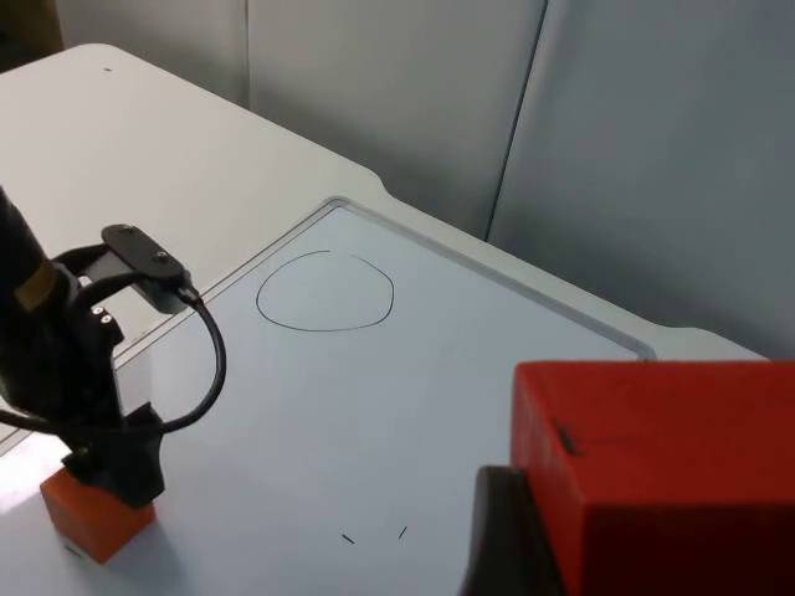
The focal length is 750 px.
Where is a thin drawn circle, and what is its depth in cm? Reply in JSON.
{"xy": [324, 292], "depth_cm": 74.8}
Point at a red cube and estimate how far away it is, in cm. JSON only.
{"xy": [671, 460], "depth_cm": 8.7}
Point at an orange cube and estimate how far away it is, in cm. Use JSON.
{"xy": [93, 519], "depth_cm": 49.1}
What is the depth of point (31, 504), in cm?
54.9
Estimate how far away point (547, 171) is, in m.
0.84
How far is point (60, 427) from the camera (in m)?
0.42
